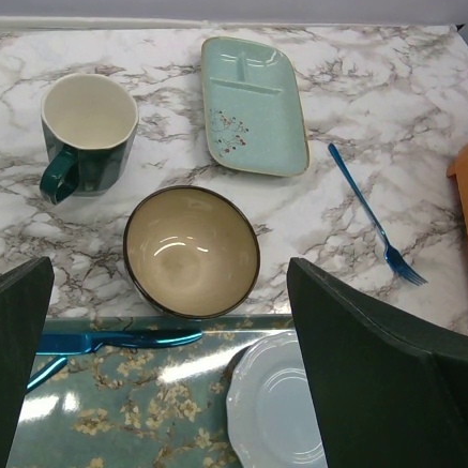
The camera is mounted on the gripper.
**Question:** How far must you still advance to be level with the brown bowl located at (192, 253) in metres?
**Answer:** 0.170 m in the pointing direction.

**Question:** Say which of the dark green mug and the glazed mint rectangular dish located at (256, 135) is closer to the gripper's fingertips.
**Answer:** the dark green mug

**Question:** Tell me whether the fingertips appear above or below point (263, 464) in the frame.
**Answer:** The fingertips appear above point (263, 464) in the frame.

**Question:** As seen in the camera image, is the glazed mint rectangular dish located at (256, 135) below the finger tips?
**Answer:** No.

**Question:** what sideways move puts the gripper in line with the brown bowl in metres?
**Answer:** I'd say 0.012 m right.

